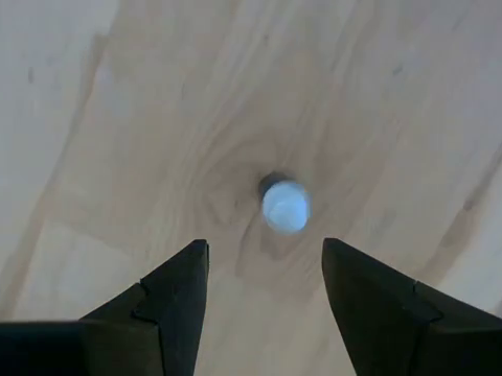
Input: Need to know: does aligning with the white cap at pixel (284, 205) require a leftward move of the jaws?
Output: no
